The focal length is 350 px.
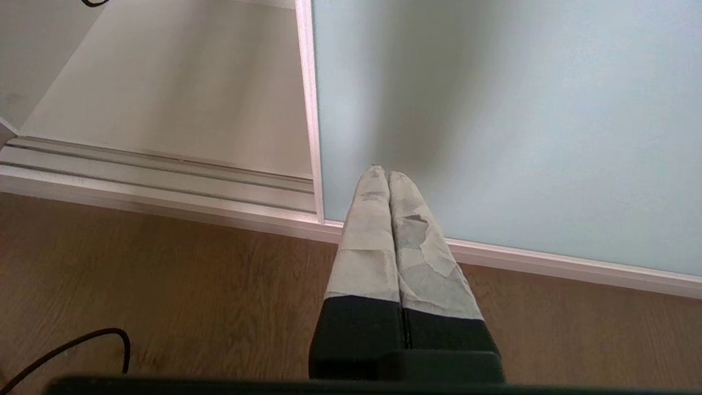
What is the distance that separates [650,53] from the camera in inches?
10.37

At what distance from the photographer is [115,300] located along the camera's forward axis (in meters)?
0.665

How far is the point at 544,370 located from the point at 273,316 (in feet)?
1.716

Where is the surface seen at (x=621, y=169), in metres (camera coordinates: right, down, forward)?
(0.302, -0.033, 0.395)

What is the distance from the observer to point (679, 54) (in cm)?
26.1

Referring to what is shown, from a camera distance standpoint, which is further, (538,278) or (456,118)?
(538,278)

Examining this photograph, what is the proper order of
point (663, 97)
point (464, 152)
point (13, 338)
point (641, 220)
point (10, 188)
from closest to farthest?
point (663, 97) → point (464, 152) → point (641, 220) → point (13, 338) → point (10, 188)

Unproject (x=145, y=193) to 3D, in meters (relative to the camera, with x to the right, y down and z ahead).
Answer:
(-0.410, -0.011, 0.685)

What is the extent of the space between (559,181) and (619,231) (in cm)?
19.0

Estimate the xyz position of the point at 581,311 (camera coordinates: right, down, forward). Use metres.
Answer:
(0.461, 0.229, 0.711)

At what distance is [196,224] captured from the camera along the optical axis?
74.0 centimetres

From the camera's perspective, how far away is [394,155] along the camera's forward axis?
1.433ft

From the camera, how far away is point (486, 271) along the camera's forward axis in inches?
28.90

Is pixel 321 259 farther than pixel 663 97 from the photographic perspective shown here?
Yes

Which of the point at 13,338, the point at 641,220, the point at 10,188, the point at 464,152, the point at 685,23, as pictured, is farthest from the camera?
the point at 10,188

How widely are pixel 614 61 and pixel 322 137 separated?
28.4cm

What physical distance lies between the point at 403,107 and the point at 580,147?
0.195 meters

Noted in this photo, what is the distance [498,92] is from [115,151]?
29.24 inches

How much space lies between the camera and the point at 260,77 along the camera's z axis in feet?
2.696

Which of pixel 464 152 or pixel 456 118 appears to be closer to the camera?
pixel 456 118

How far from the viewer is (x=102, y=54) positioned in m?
0.822

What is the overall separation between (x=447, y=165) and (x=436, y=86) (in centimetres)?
13.6

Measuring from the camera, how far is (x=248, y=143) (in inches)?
29.32
